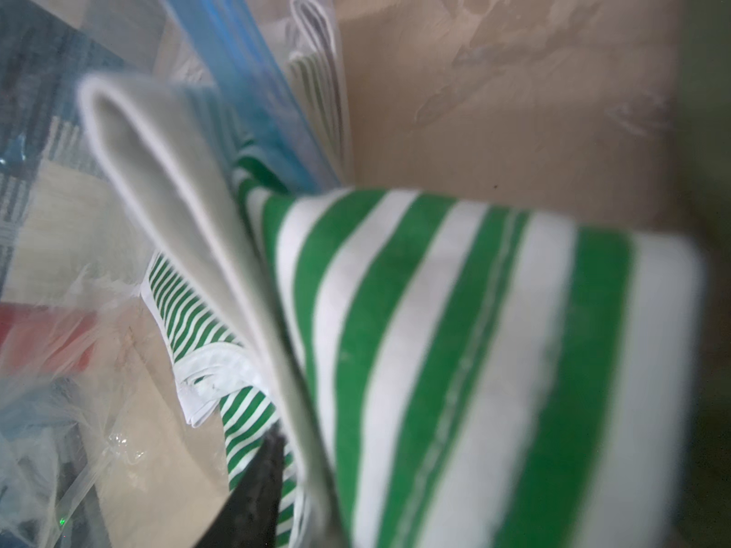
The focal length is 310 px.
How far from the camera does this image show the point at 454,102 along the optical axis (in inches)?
5.70

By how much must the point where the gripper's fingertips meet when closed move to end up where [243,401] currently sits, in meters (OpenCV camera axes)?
(-0.062, 0.018, 0.076)

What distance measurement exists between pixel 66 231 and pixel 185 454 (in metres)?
0.52

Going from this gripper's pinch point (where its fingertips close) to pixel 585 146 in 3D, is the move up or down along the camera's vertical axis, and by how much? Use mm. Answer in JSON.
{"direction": "up", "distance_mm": 91}

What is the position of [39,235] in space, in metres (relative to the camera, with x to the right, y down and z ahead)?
(-0.558, -0.061, 0.472)

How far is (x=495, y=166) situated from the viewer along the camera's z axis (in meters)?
0.13

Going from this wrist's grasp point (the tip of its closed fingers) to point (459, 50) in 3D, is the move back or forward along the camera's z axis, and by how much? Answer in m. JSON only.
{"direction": "forward", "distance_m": 0.053}

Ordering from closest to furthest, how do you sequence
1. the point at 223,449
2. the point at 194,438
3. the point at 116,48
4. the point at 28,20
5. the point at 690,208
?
the point at 690,208 → the point at 223,449 → the point at 194,438 → the point at 28,20 → the point at 116,48

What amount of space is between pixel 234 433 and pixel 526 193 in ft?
0.60

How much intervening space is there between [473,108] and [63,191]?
0.68 meters

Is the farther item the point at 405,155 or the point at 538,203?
the point at 405,155

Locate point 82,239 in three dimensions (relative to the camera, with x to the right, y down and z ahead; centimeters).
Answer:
(-52.0, -5.9, 51.6)

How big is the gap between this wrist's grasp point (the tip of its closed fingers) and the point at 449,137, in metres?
0.13

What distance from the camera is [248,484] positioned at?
6.9 cm

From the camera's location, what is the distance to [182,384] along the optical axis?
0.640ft

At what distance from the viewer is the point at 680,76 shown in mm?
102

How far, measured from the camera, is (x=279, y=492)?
0.08 metres

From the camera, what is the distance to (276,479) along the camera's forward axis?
8.0cm

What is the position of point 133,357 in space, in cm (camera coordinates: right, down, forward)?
(-26.0, 8.7, 32.0)

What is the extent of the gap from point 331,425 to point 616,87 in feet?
0.44

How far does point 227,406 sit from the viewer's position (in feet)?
0.59

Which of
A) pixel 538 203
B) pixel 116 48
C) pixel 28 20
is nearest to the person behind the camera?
pixel 538 203

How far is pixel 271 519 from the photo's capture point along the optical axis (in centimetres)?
7.4

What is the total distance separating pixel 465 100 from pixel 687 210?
3.38 inches

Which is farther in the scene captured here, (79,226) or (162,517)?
(79,226)

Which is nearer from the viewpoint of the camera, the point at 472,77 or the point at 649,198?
the point at 649,198
